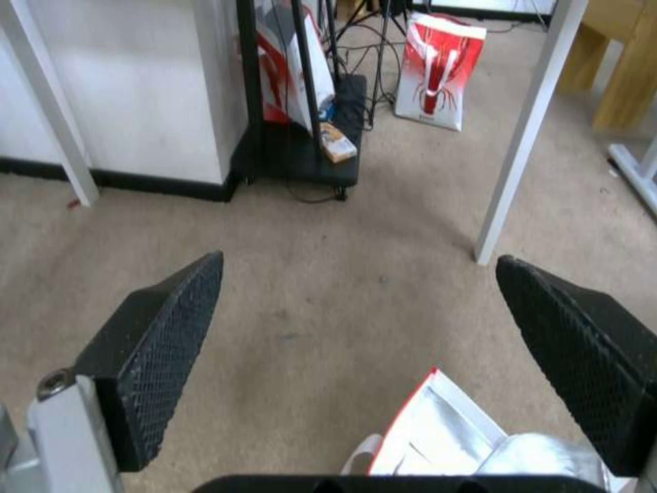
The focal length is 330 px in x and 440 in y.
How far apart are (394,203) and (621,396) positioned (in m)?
1.05

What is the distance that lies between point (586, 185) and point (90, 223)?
167.0 centimetres

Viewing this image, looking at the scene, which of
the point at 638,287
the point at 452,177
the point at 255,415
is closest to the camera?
the point at 255,415

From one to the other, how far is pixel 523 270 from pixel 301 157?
3.387 feet

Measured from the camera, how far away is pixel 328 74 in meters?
1.14

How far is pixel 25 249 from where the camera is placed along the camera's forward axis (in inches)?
36.28

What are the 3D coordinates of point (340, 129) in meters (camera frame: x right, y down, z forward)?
(0.045, -0.320, 1.207)

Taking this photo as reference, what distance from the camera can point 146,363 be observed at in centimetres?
7.3

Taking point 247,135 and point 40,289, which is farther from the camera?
point 247,135

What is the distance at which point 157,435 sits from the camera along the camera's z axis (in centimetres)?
7.9

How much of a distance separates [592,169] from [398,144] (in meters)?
0.75

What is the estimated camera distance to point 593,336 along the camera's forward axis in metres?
0.08

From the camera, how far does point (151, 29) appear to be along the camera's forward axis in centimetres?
82.9

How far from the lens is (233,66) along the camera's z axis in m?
1.04

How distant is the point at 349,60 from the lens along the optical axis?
1.80 metres

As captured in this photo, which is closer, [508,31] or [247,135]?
[247,135]

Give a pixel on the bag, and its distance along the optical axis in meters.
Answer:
[445, 437], 0.432 meters

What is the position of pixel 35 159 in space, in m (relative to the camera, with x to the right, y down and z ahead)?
(-0.965, -0.214, 1.090)
